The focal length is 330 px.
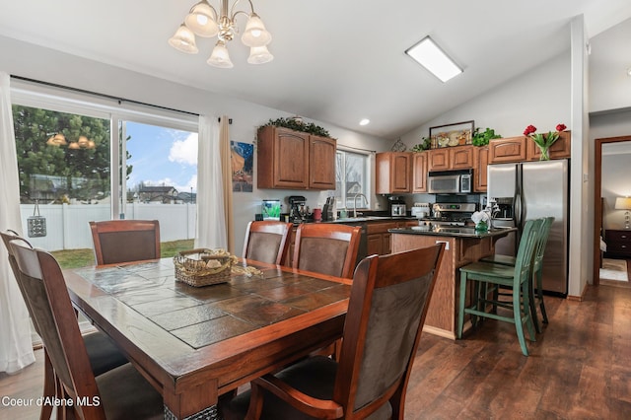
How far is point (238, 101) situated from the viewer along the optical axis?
12.9 ft

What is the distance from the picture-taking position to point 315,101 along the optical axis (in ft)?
14.5

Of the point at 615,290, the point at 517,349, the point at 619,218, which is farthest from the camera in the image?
the point at 619,218

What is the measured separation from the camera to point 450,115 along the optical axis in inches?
230

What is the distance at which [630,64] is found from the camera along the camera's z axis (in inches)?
166

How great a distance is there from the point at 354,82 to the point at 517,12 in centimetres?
190

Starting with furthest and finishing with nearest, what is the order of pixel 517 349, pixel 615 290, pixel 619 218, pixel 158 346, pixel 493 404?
pixel 619 218
pixel 615 290
pixel 517 349
pixel 493 404
pixel 158 346

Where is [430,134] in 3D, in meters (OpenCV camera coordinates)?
(2.15, -1.41, 6.09)

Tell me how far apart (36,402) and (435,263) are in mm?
2376

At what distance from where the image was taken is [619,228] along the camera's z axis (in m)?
6.71

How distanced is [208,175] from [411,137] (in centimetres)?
431

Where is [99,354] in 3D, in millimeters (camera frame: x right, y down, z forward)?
(-987, 659, 1482)

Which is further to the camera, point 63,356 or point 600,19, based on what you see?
point 600,19

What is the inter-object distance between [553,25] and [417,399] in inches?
179

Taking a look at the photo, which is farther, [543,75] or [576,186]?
[543,75]

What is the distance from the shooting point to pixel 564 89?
186 inches

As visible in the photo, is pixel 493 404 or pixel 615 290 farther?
pixel 615 290

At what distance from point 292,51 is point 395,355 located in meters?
3.15

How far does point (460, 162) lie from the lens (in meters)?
5.35

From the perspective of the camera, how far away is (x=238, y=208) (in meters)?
3.96

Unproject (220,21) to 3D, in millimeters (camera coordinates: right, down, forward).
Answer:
(-532, -1056, 1818)

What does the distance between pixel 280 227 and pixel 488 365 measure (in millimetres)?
1794

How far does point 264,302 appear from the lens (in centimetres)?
128
